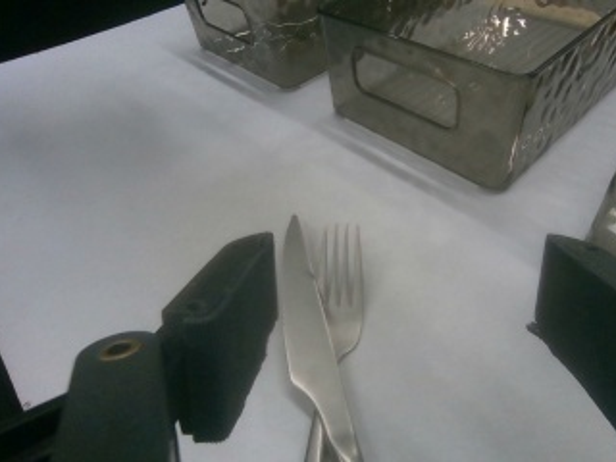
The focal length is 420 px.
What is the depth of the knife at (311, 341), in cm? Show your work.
Physical size ≈ 2.0 cm
Edges: (287, 348), (330, 337)
Size in pixels = √((330 - 287)² + (348 - 337)²) = 44 px
Distance from the camera = focal length × physical size / size in pixels = 420 × 2.0 / 44 = 19.1 cm
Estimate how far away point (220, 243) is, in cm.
24.0
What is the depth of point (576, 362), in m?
0.09
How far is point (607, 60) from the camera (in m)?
0.27
